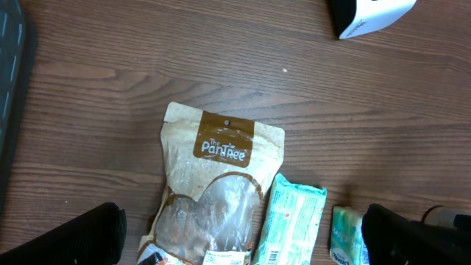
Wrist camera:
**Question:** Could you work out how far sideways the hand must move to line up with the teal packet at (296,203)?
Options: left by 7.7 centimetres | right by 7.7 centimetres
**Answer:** right by 7.7 centimetres

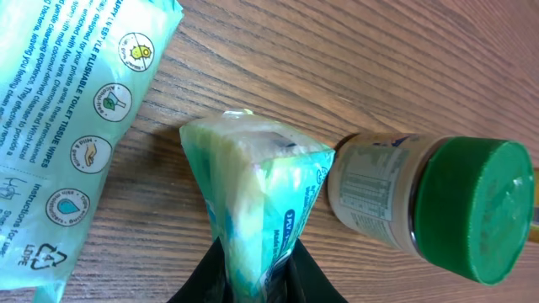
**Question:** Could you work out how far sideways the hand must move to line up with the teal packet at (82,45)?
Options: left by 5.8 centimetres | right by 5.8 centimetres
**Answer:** left by 5.8 centimetres

